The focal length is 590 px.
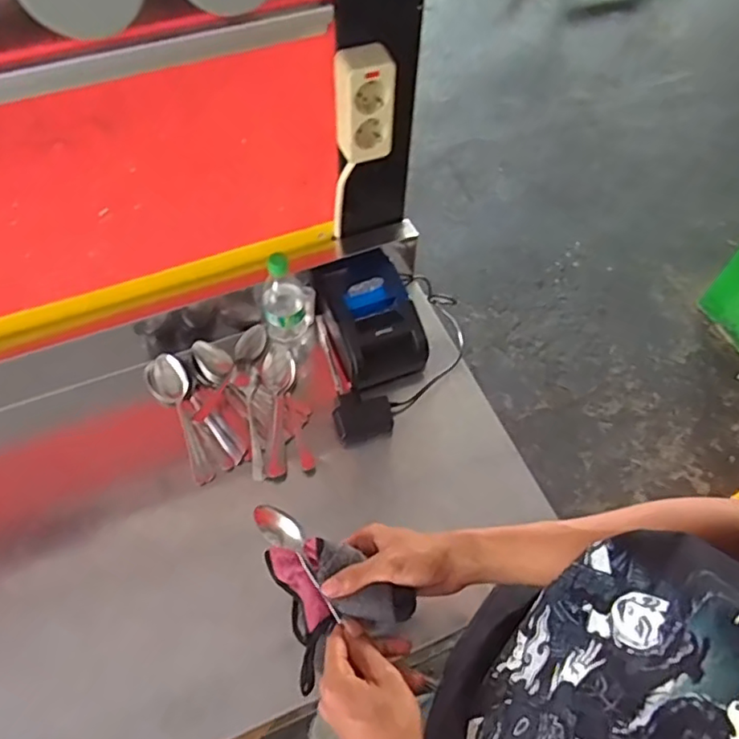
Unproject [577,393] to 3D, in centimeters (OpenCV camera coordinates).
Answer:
(64.5, 7.6, 181.9)

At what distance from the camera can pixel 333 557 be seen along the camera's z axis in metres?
0.53

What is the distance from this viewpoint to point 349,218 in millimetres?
799

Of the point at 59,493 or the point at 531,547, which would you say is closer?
the point at 531,547

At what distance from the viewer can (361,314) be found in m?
0.79

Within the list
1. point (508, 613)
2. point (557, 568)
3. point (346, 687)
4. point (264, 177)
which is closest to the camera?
point (346, 687)

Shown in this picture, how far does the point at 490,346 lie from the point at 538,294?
29.8 centimetres

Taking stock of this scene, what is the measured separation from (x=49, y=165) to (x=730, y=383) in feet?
6.35

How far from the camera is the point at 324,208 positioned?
767 mm

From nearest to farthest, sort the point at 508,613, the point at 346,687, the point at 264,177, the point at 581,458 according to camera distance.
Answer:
the point at 346,687 < the point at 508,613 < the point at 264,177 < the point at 581,458

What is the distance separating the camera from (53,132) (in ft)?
1.86

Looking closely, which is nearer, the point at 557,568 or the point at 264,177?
the point at 557,568

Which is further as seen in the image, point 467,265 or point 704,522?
point 467,265

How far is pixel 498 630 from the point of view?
0.56 meters

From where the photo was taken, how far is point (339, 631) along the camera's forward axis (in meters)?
0.49

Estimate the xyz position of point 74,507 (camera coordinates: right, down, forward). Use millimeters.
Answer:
(-401, 187, 794)

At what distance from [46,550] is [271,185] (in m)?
0.56

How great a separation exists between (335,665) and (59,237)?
1.770ft

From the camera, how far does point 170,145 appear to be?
2.053ft

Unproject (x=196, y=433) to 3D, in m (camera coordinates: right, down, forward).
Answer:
(-0.224, 0.082, 0.757)

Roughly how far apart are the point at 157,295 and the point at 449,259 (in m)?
1.40

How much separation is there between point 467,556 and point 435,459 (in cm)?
23.5

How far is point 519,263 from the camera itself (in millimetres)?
2112
